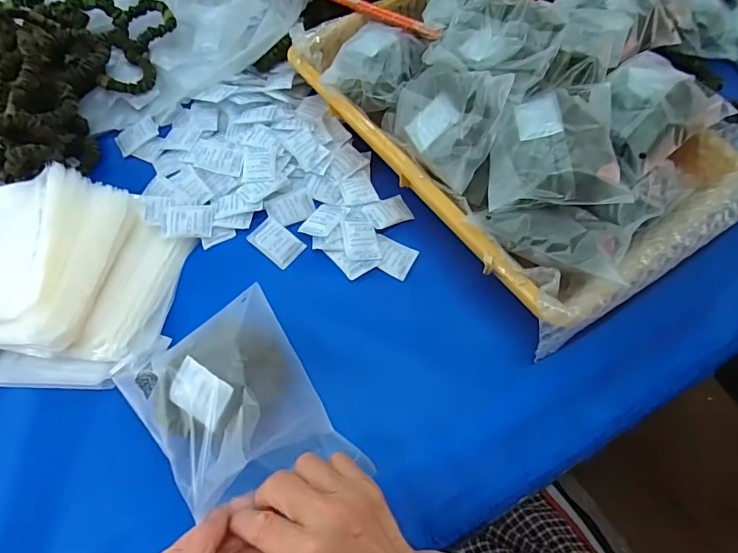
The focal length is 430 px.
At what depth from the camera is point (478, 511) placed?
30.9cm

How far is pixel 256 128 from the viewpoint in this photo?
18.36 inches

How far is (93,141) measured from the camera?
0.48m

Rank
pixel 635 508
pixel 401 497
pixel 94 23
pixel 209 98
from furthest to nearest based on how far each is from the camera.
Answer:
pixel 635 508
pixel 94 23
pixel 209 98
pixel 401 497

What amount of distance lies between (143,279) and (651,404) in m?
0.43

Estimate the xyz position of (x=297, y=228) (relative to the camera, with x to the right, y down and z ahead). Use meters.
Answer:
(-0.068, -0.046, 0.413)

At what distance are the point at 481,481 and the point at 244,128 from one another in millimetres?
408

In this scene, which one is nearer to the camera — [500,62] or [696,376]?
[696,376]

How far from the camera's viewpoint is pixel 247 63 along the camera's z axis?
484 mm

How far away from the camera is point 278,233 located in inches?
16.00

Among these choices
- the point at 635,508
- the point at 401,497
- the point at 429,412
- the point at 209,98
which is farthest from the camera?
the point at 635,508

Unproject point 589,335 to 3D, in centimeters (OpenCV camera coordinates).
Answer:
(18.6, 4.9, 36.7)

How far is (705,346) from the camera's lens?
13.97 inches

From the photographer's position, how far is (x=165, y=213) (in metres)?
0.41

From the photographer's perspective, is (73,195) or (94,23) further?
(94,23)

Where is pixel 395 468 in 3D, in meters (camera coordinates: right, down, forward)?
(0.020, 0.147, 0.331)

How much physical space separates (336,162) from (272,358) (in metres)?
0.22

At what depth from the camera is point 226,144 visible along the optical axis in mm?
459

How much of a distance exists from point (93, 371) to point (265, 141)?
26.7 cm

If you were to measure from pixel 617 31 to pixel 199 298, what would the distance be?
45.1 centimetres

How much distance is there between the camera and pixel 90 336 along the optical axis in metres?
0.35

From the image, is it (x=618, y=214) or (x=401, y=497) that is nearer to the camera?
(x=401, y=497)

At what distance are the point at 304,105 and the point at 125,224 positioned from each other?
232mm
